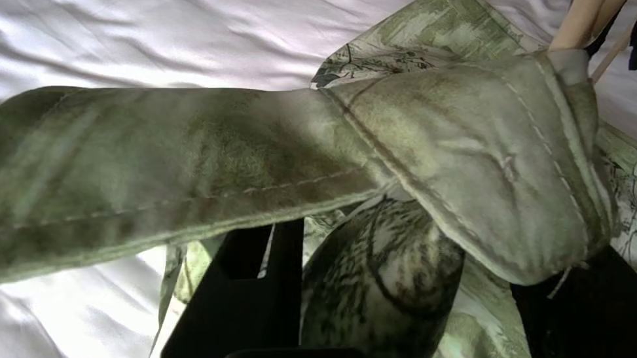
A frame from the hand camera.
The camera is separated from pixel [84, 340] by 10 inches.
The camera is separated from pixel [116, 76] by 13 inches.
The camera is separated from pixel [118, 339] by 10 inches.
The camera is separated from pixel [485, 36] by 14 inches.
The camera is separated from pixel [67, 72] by 13 inches.
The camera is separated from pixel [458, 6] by 14 inches.
